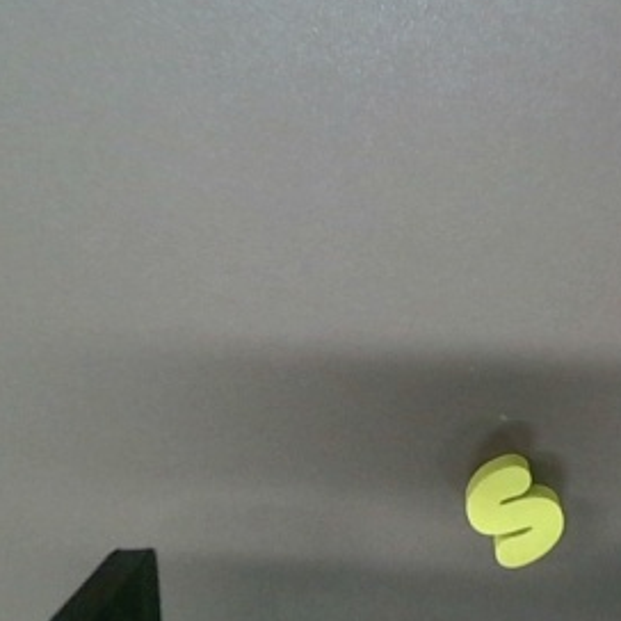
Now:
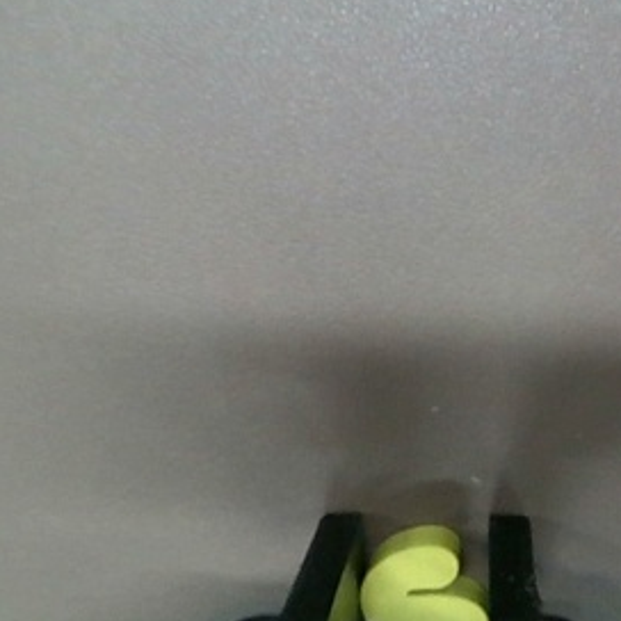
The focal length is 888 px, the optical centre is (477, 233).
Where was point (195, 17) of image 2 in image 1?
[282, 101]
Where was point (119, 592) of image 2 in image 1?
[251, 521]
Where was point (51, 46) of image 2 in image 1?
[179, 129]
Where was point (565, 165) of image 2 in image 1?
[552, 189]
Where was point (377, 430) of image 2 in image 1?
[431, 387]
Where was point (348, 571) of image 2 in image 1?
on the gripper
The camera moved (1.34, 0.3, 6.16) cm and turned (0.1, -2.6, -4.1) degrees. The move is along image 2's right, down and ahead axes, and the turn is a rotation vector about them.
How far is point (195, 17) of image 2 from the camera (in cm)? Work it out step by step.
Match in image 1: (282, 101)
Lens distortion: small
With the camera's turn undone = (282, 101) rotated by (-0.1, 2.6, 4.1) degrees = (334, 92)
Disparity in x = 334 − 195 = 139 px
Pixels from centre = 334 − 477 = -143 px
Depth = (focal length × move right − pixels from centre × move ahead) / disparity = (888 × 1.34 − (-143) × 6.16) / 139 = (1189.92 − (-880.88)) / 139 = 2070.8 / 139 = 14.9 cm
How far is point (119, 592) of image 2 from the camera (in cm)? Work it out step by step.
Match in image 1: (251, 521)
Lens distortion: small
With the camera's turn undone = (251, 521) rotated by (-0.1, 2.6, 4.1) degrees = (274, 504)
Disparity in x = 274 − 119 = 155 px
Pixels from centre = 274 − 477 = -203 px
Depth = (focal length × move right − pixels from centre × move ahead) / disparity = (888 × 1.34 − (-203) × 6.16) / 155 = (1189.92 − (-1250.48)) / 155 = 2440.4 / 155 = 15.7 cm
